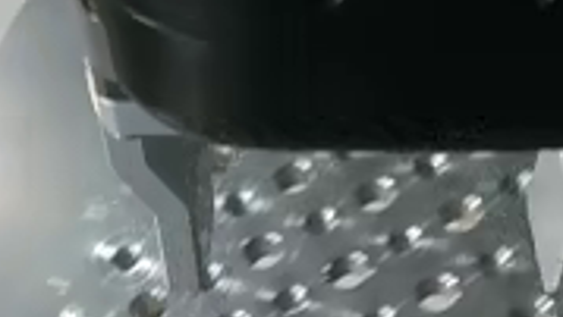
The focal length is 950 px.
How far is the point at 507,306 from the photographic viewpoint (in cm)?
19.8

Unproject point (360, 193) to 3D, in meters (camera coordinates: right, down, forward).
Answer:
(0.018, 0.008, 0.219)

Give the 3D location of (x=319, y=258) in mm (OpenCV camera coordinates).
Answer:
(8, 22, 211)

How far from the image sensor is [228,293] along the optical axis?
0.689 feet

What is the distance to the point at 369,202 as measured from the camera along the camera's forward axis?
0.217 meters

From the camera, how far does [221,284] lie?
21.1 centimetres

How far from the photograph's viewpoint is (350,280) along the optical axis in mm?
207

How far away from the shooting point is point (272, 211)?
22.0 cm

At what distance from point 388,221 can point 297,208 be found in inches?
0.84

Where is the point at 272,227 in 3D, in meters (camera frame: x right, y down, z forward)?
(-0.002, 0.016, 0.218)

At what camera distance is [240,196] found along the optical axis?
0.733 ft

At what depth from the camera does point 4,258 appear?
0.732ft

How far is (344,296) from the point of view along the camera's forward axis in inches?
8.08

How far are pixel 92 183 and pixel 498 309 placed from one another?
100mm
